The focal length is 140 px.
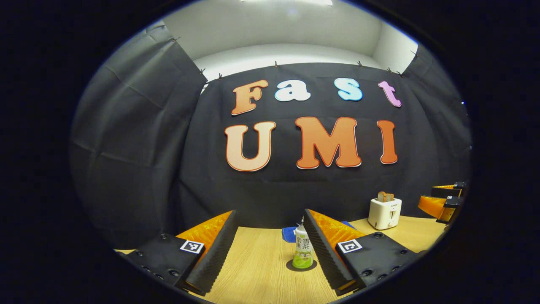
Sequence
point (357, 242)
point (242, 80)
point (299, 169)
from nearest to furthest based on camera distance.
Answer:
point (357, 242)
point (299, 169)
point (242, 80)

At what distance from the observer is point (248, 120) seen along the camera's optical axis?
80.8 cm

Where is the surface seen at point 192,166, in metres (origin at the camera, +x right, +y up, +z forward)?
(-0.502, -0.087, 0.775)

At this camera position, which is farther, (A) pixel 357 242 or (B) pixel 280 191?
(B) pixel 280 191

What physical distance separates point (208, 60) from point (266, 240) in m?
2.018

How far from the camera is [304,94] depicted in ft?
2.501

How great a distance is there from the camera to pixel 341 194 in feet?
1.986

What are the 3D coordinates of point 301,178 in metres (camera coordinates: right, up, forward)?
(0.160, -0.138, 0.649)

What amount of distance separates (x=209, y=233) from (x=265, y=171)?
593 millimetres

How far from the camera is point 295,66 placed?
0.847 meters

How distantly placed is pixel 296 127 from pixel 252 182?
0.406 metres

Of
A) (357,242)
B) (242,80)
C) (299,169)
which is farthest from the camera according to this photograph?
(242,80)

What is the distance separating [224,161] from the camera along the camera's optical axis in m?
0.745

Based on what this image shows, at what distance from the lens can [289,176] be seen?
0.658 meters

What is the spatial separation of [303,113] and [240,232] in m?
0.819

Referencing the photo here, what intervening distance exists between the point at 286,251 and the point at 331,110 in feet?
2.729

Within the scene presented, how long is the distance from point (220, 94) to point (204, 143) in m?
0.488

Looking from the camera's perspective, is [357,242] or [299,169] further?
[299,169]

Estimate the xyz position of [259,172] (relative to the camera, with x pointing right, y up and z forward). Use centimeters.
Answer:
(-5.0, -10.3, 68.6)

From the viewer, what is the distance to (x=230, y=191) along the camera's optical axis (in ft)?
2.298

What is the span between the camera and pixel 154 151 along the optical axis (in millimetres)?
552

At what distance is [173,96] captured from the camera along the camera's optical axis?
0.694m
